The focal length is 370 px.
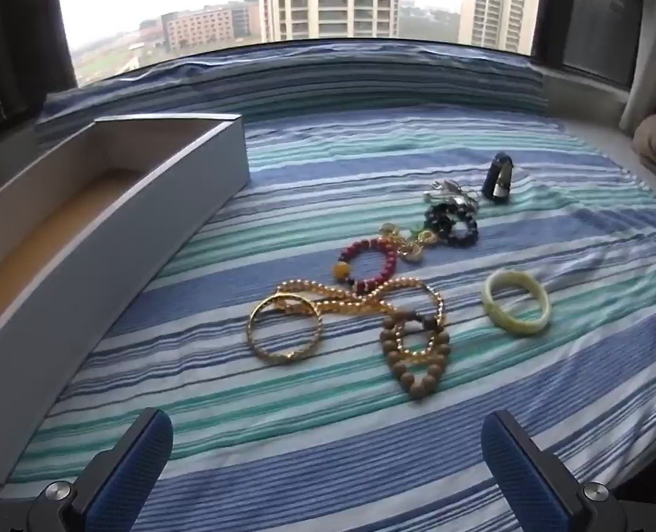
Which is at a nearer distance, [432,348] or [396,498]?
[396,498]

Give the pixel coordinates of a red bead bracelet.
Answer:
(368, 265)

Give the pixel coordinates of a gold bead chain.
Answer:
(364,294)

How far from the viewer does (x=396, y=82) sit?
0.725 m

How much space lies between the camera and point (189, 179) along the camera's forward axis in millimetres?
390

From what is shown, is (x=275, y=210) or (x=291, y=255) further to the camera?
(x=275, y=210)

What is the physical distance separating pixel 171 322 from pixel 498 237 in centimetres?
38.3

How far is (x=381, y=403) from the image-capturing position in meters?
0.271

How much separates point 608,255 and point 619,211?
0.171m

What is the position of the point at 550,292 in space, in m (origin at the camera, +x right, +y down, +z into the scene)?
(0.246, 0.024, 0.355)

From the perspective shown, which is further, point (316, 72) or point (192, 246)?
point (316, 72)

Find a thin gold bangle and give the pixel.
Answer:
(285,330)

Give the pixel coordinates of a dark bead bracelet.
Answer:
[450,222]

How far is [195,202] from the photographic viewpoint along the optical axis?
0.410 meters

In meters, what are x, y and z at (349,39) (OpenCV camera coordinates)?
(0.051, -0.540, 0.756)

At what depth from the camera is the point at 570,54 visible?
0.909 m

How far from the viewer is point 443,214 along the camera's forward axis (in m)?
0.439

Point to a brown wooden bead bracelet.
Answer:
(414, 357)

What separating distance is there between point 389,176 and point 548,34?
896mm

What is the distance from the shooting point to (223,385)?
28.1cm

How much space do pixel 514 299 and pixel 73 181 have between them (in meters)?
0.675

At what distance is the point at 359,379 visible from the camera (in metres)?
0.287
